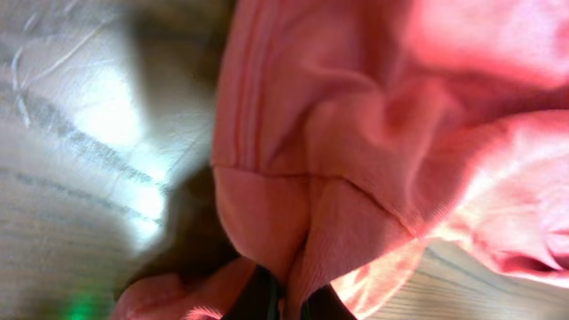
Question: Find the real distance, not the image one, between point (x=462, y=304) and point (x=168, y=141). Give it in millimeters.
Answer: 298 mm

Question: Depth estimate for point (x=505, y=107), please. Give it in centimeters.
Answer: 15 cm

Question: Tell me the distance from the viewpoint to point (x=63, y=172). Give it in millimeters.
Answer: 108 mm

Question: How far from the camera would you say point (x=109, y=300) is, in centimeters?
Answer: 14 cm

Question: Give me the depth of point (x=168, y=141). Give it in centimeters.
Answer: 11 cm

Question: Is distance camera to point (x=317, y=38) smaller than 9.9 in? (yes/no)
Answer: Yes

